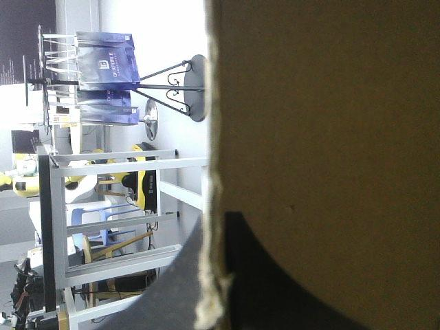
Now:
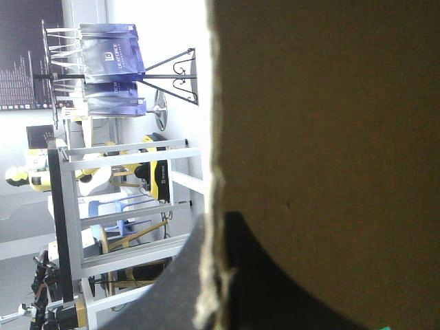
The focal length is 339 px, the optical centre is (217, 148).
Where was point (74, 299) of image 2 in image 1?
[56, 309]
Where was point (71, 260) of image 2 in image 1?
[56, 268]
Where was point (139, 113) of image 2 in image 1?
[132, 121]
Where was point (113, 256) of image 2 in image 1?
[96, 265]
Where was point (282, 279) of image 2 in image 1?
on the gripper
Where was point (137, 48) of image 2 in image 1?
[132, 58]
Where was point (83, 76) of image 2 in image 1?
[77, 83]
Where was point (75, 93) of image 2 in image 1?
[67, 99]
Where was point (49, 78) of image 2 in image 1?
[42, 83]
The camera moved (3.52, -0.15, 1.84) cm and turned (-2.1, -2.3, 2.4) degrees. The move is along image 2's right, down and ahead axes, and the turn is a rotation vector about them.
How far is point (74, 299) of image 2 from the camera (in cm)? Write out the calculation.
Match in image 1: (56, 309)
Lens distortion: small
Without the rotation = (56, 309) rotated by (2.1, 2.3, -2.4) degrees = (81, 297)
Disparity in x = 81 - 74 = 7 px, too small to triangulate
Depth ≈ 200.1 cm
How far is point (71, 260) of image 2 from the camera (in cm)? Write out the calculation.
Match in image 1: (56, 268)
Lens distortion: small
Without the rotation = (56, 268) rotated by (2.1, 2.3, -2.4) degrees = (79, 258)
Disparity in x = 79 - 71 = 8 px, too small to triangulate
Depth ≈ 186.9 cm
